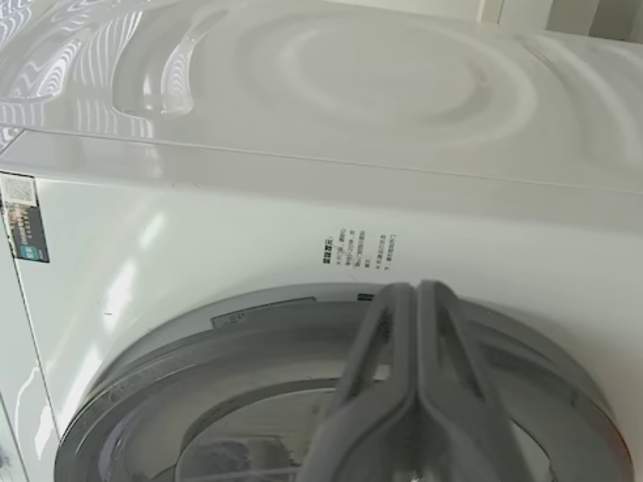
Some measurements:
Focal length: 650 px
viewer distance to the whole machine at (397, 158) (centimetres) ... 47.4
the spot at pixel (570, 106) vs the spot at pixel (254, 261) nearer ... spot at pixel (254, 261)
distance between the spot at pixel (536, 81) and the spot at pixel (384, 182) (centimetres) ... 28.9
